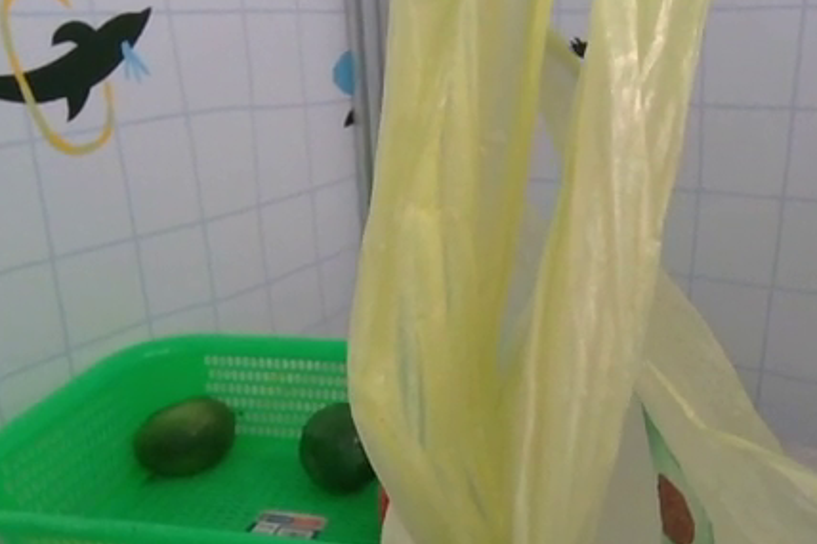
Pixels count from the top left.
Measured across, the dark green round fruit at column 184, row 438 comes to 0.056 metres.
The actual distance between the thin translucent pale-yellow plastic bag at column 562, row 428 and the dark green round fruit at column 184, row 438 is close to 0.590 metres.
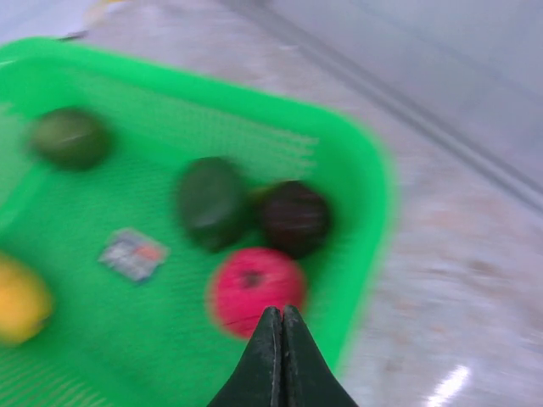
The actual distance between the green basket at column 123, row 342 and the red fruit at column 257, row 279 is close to 0.140 metres.
